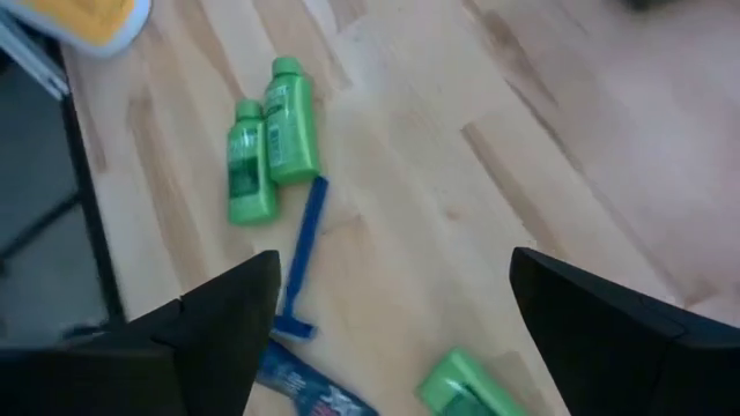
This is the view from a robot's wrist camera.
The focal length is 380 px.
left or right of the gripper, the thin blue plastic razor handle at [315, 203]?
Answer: left
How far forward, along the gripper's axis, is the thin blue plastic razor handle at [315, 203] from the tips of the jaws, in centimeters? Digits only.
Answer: 16.1
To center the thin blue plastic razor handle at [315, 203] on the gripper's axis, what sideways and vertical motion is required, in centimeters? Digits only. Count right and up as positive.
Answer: [-5.0, -3.9]
